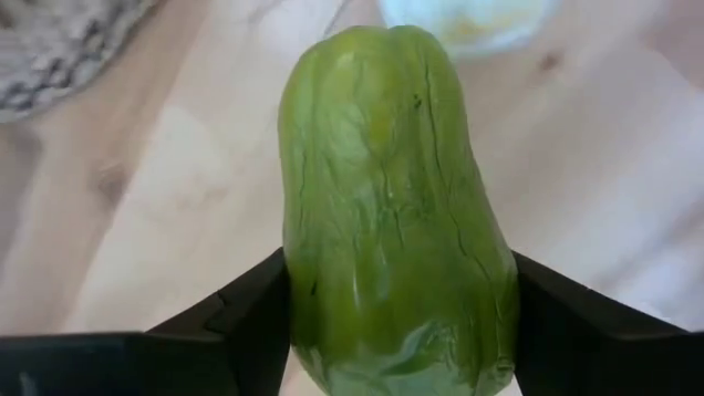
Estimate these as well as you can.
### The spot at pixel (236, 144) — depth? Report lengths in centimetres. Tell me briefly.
The camera is separated from the spot at pixel (236, 144) by 16.5 centimetres.

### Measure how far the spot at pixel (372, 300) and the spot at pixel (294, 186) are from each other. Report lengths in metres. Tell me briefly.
Straight-line distance, the spot at pixel (372, 300) to the spot at pixel (294, 186): 0.032 metres.

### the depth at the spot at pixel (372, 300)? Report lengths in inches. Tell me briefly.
The spot at pixel (372, 300) appears at a camera distance of 2.8 inches.

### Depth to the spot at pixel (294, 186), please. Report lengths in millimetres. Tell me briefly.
In camera coordinates, the spot at pixel (294, 186) has a depth of 84 millimetres.

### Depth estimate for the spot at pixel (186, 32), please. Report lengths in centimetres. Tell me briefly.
Looking through the camera, the spot at pixel (186, 32) is about 15.0 centimetres away.

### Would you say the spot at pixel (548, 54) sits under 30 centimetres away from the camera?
yep

